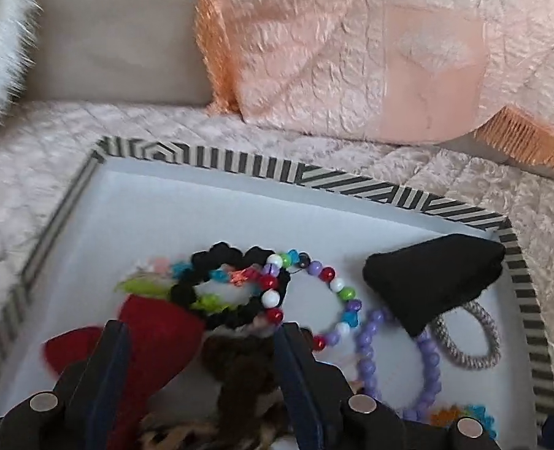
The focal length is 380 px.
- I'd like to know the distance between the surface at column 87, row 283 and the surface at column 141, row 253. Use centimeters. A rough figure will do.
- 4 cm or so.
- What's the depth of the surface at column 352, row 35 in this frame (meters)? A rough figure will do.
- Close to 0.32 m.
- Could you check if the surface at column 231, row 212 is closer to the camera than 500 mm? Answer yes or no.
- Yes.
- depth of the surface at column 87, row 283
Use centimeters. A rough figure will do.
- The surface at column 87, row 283 sits about 21 cm away.
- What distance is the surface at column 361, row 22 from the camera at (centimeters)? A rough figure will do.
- The depth is 31 cm.
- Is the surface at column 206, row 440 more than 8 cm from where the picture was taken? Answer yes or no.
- Yes.
